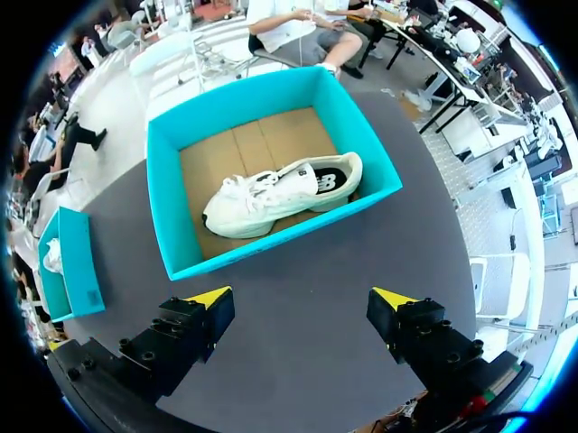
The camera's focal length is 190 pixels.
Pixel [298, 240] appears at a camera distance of 37.5 centimetres.
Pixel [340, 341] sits 34.9 centimetres from the camera.
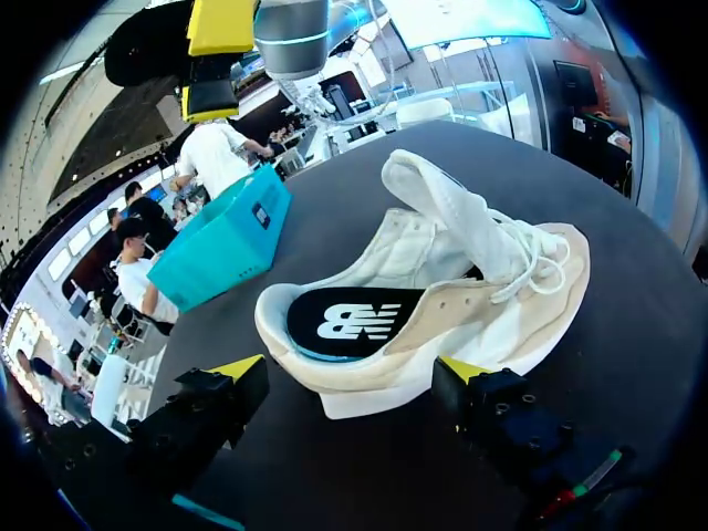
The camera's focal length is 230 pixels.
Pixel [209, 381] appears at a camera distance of 6.3 centimetres.
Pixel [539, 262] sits 11.0 centimetres from the camera.
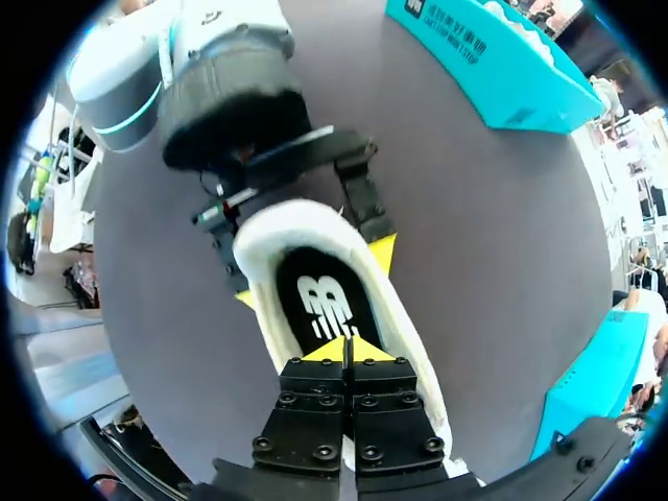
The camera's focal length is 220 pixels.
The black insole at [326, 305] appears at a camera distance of 14.8 centimetres.
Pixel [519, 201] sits 20.4 centimetres from the camera.
